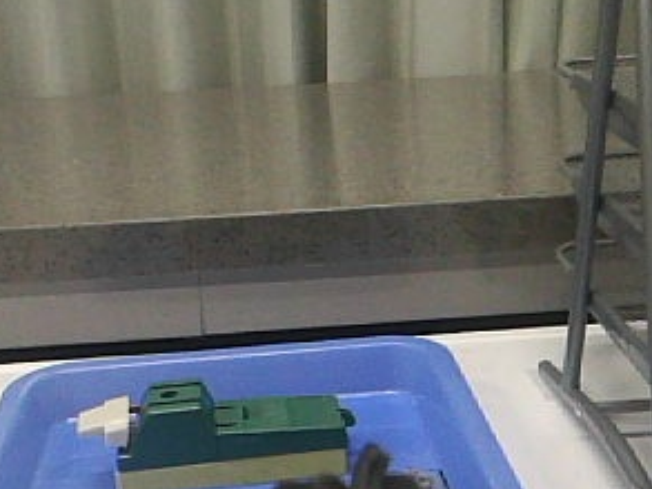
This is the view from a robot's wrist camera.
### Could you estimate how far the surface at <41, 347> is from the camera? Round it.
76 centimeters.

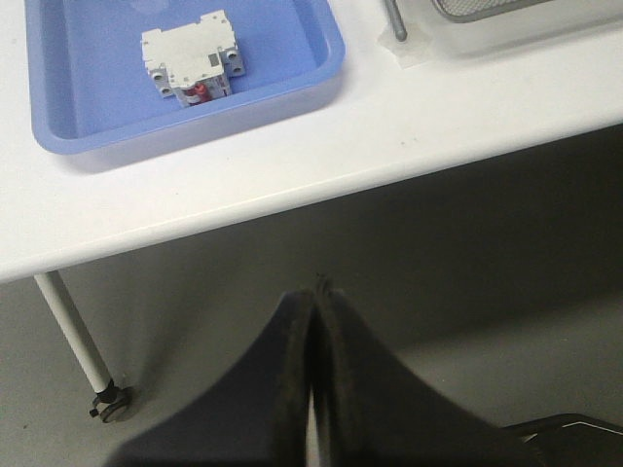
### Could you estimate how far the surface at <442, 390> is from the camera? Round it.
105 centimeters.

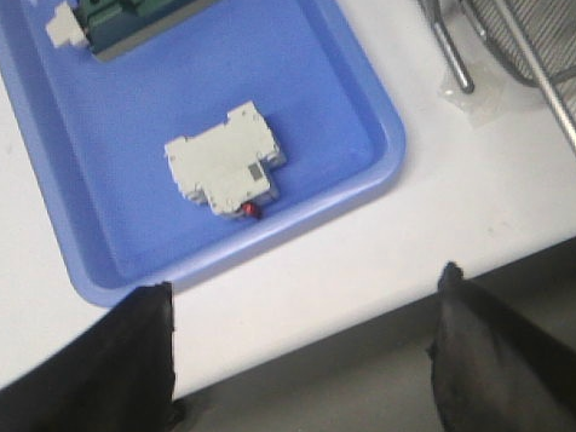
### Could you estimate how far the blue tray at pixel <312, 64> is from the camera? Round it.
45 centimeters.

